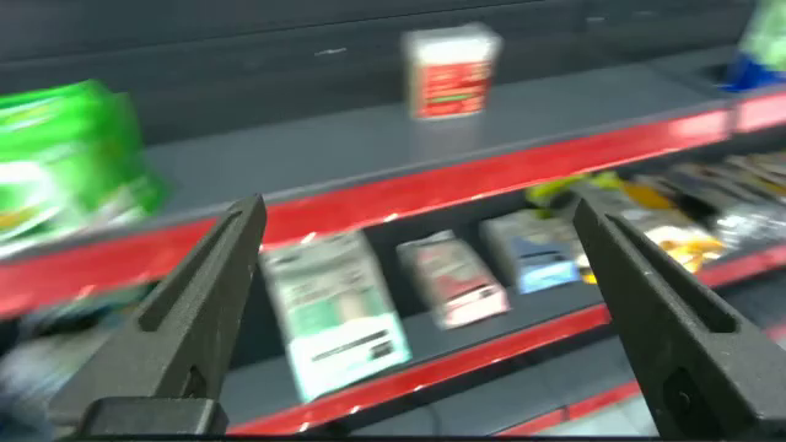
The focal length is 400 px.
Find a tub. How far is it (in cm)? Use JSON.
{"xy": [448, 70], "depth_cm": 42.9}
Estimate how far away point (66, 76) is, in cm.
52.2
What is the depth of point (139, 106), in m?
0.55
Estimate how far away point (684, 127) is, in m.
0.47
